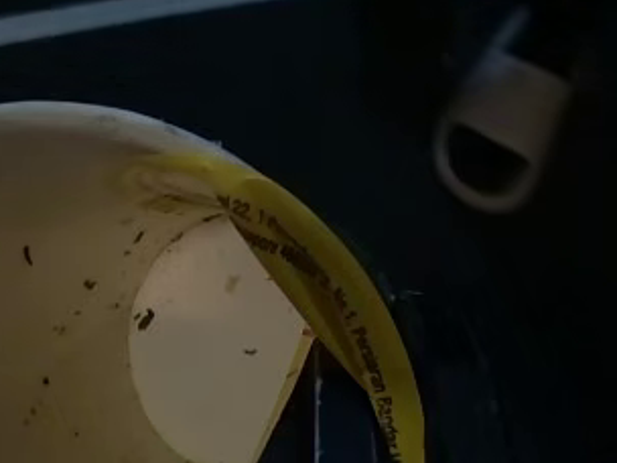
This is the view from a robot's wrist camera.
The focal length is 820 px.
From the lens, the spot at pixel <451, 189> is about 0.616 meters away.
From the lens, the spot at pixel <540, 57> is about 0.611 meters away.
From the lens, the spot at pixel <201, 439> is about 0.160 meters away.
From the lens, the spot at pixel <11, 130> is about 0.081 meters away.
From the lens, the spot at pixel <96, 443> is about 0.150 meters away.
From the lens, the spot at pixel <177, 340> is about 0.161 meters away.
